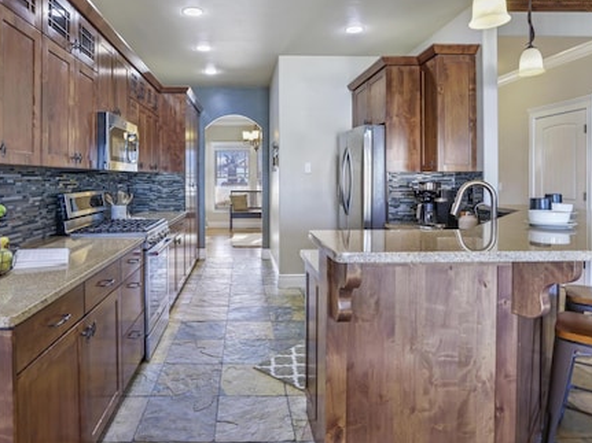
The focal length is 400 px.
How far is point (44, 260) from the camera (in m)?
1.85
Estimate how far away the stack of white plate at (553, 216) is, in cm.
188.0
